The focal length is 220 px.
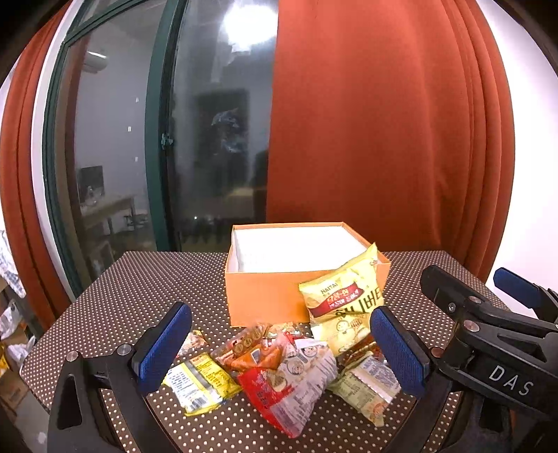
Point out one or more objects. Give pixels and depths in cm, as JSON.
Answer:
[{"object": "red-and-white packet", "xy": [289, 388], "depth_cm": 19.2}]

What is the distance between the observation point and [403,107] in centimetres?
53.2

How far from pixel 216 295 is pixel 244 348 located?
0.21 m

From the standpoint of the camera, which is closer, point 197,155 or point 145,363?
point 145,363

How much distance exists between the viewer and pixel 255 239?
53.2 cm

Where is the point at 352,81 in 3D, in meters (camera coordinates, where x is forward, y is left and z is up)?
(0.510, -0.216, 0.438)

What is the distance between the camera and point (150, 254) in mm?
616

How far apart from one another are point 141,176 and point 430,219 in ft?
3.94

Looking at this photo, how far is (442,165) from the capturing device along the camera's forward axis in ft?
1.95

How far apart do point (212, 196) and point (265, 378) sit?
760 millimetres

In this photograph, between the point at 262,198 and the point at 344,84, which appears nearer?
the point at 344,84

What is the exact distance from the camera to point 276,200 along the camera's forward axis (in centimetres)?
65.7

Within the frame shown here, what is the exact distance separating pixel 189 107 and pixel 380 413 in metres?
1.02

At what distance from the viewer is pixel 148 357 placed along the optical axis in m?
0.06

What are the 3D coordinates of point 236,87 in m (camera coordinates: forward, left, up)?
(0.697, 0.165, 0.539)

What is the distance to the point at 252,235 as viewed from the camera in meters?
0.53

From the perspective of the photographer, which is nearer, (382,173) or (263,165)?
(382,173)

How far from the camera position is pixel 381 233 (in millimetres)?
696
